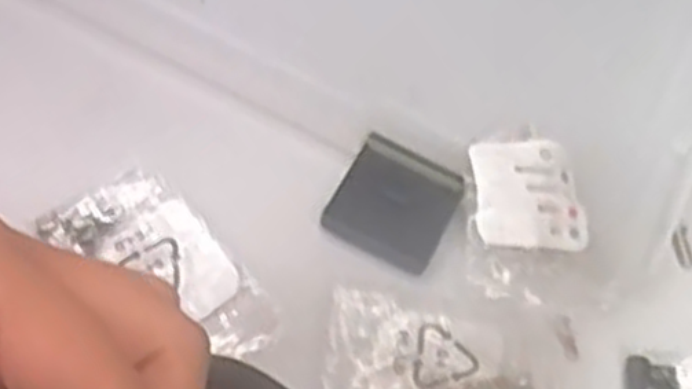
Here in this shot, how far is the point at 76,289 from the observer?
0.601 feet

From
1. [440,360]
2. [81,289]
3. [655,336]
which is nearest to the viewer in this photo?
[81,289]

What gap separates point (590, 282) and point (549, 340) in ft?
0.082

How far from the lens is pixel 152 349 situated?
0.615ft

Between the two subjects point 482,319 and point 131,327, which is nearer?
point 131,327

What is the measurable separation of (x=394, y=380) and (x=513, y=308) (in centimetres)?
5.0

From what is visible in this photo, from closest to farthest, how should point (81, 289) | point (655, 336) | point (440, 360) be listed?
point (81, 289) → point (440, 360) → point (655, 336)

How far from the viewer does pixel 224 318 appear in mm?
309

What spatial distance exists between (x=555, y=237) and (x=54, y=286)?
0.642 feet

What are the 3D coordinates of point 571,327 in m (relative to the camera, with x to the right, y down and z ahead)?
(0.071, 0.042, 0.329)

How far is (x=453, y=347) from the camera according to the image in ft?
0.996

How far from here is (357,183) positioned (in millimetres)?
345

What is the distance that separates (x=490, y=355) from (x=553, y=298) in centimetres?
3.0

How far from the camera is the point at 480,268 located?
328 mm

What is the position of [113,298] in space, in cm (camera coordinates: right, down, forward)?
(-4.3, 1.9, 18.7)

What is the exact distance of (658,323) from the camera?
1.101 ft

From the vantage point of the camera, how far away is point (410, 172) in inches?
13.67

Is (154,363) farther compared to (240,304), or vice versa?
(240,304)

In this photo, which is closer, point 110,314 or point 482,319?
point 110,314

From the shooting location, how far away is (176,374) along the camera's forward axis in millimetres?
189

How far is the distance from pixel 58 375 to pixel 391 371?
0.149 meters

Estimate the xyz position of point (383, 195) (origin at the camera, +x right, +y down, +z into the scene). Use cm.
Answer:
(1.2, 0.1, 34.4)
